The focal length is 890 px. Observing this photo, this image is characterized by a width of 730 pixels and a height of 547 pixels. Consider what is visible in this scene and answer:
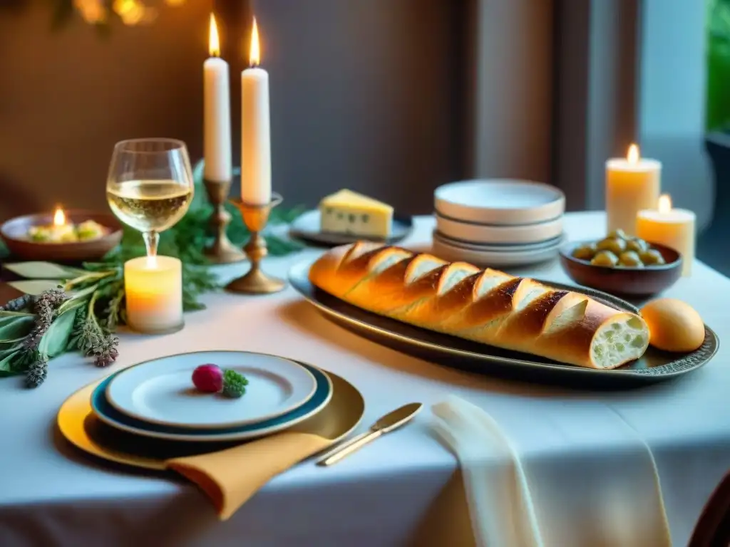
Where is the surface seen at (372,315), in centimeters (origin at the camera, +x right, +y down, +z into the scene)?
(1, 6, 130)

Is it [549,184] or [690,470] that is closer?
[690,470]

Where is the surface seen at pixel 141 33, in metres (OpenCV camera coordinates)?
(-0.84, -0.90, 3.33)

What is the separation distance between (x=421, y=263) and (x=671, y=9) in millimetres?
1582

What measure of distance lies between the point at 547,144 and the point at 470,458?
218 cm

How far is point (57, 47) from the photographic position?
3330 mm

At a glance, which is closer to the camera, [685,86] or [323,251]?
[323,251]

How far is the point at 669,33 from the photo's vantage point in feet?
8.16

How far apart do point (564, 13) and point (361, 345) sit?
185 centimetres

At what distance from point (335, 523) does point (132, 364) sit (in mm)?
425

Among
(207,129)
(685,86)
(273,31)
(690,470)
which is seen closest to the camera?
(690,470)

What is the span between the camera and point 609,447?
0.91 metres

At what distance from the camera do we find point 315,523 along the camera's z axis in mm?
857

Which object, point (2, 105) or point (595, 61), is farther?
point (2, 105)

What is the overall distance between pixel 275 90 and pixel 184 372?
216cm

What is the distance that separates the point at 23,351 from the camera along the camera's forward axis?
3.65ft

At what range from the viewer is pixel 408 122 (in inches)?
124

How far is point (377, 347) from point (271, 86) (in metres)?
2.01

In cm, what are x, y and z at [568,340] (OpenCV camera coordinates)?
(24, 8, 106)

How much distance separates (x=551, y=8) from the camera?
2.80 metres

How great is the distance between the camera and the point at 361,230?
1791 millimetres

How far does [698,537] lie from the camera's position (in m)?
0.85

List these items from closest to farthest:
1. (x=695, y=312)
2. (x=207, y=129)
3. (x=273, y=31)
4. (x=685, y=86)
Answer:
(x=695, y=312)
(x=207, y=129)
(x=685, y=86)
(x=273, y=31)
